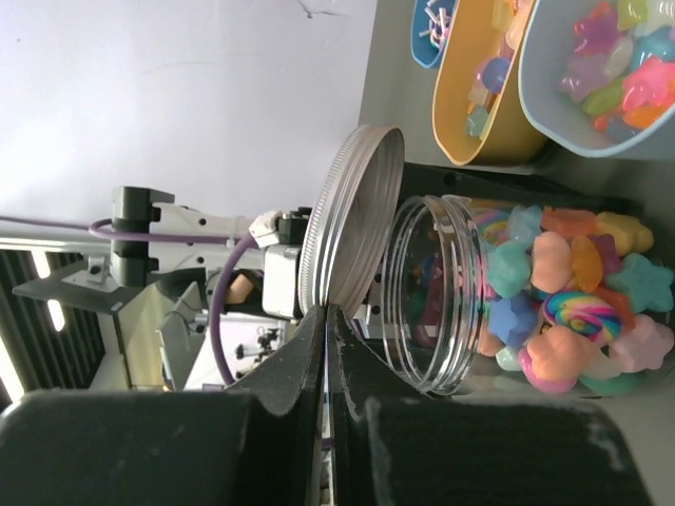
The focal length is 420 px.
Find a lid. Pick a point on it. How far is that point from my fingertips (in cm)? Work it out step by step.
Where the fingertips would meet: at (327, 312), depth: about 14.9 cm
Lid: at (354, 208), depth: about 14.7 cm
Forward = object depth - fingertip depth = 14.7 - 14.9 = -0.2 cm
Right of the fingertips: about 1.0 cm
Down from the fingertips: about -3.7 cm
Distance = sqrt(forward^2 + right^2 + down^2) = sqrt((-0.2)^2 + 1.0^2 + (-3.7)^2) = 3.8 cm
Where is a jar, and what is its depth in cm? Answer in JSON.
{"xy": [509, 297], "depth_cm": 17.1}
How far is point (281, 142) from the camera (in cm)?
91.9
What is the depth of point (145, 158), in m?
0.910
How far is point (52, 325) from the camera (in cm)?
355.3
